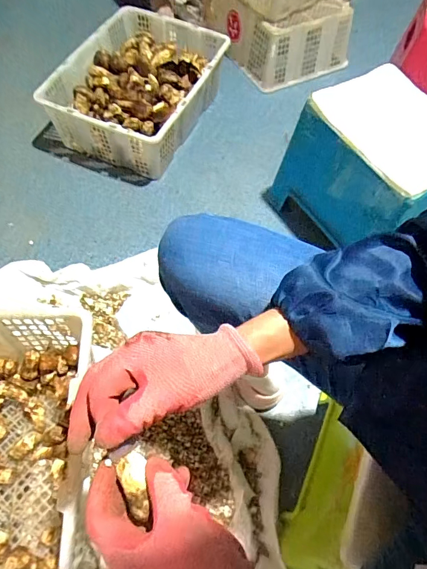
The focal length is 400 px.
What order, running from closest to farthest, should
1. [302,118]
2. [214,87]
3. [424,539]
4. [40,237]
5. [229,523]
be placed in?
[424,539] → [229,523] → [302,118] → [40,237] → [214,87]

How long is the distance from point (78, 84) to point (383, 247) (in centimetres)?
96.7

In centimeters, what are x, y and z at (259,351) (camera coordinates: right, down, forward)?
(3.9, 5.6, 32.8)

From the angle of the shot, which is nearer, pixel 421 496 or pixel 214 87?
pixel 421 496

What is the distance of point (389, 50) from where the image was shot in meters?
1.591

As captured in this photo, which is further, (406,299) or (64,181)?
(64,181)

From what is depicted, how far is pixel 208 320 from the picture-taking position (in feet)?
1.411

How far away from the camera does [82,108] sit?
3.431ft

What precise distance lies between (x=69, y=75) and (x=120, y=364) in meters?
0.976

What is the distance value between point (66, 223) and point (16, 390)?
1.597 feet

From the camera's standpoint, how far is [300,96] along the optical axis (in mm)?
1228

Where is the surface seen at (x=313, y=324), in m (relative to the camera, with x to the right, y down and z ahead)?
(0.082, 0.033, 0.322)

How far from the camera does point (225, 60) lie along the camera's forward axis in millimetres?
1256

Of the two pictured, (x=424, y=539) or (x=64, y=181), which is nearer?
(x=424, y=539)

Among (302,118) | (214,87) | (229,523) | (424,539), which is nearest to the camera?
(424,539)

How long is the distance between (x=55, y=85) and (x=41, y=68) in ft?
1.962

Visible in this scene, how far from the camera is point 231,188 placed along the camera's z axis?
42.20 inches

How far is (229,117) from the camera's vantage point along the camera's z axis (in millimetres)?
1170

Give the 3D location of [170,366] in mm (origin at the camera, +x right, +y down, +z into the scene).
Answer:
(-33, 63, 300)

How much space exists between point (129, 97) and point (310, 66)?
1.999 feet

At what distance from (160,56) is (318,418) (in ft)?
3.370

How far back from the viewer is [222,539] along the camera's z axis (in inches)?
10.22

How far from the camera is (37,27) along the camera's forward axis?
4.586ft
